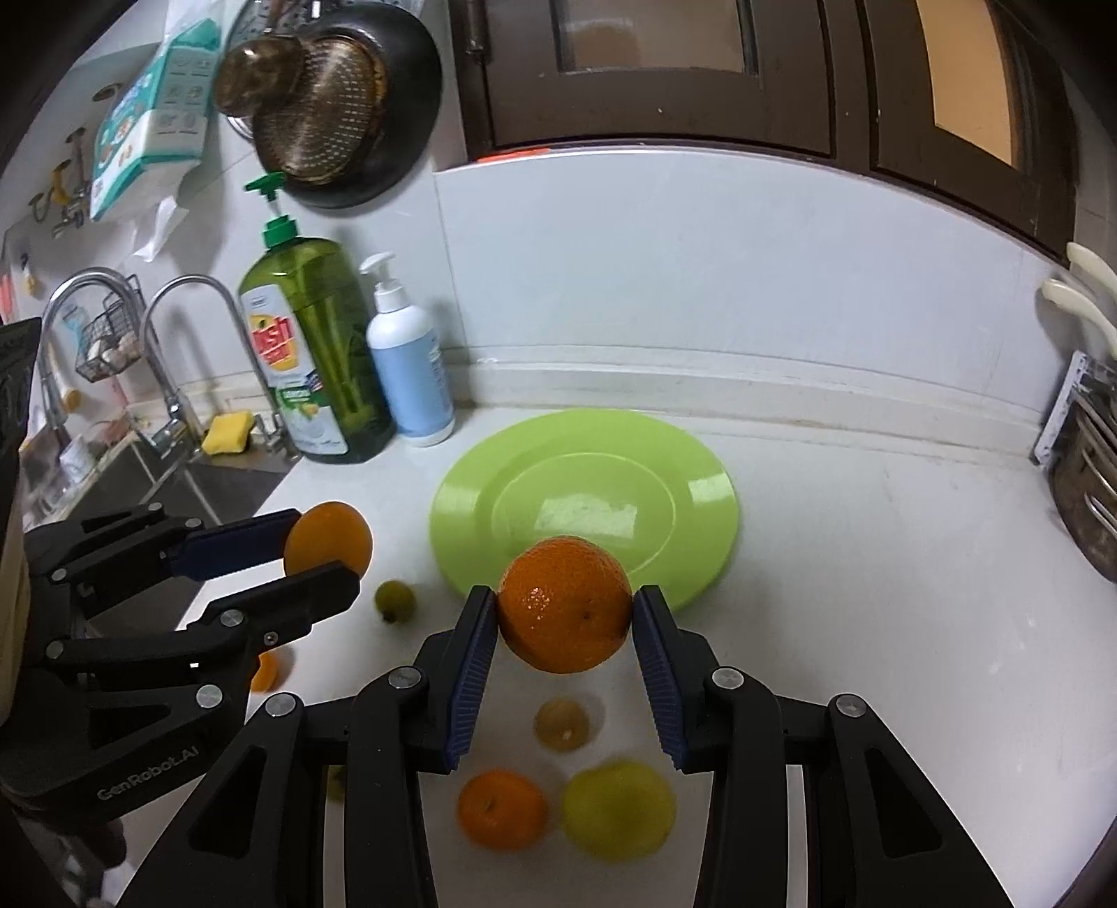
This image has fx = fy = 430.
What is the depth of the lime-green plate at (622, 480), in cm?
31.4
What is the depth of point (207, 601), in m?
0.271
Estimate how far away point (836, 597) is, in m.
0.239
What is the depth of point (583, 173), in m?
0.288
